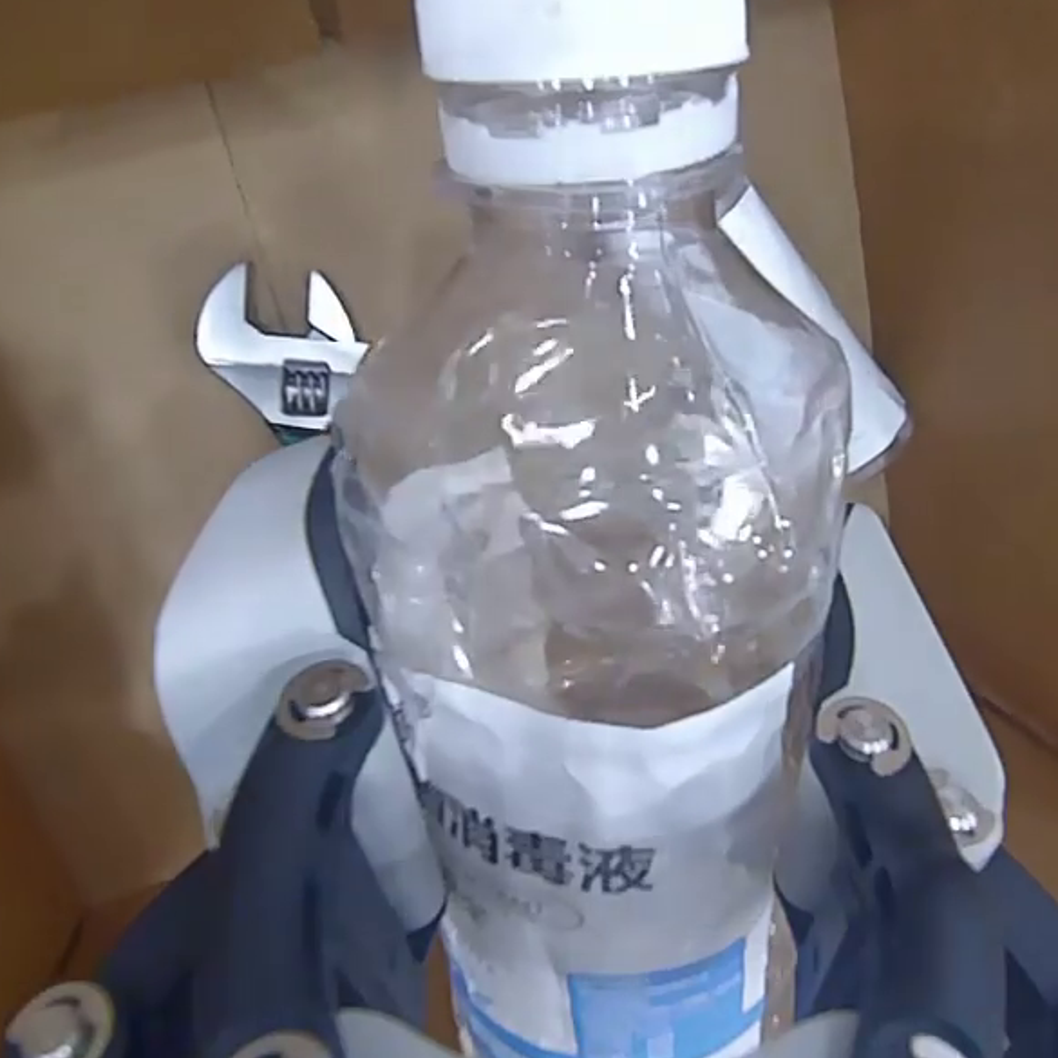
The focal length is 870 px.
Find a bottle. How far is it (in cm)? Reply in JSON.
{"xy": [594, 465], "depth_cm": 9.0}
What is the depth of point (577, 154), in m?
0.086
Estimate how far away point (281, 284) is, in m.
0.240
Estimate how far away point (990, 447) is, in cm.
23.8
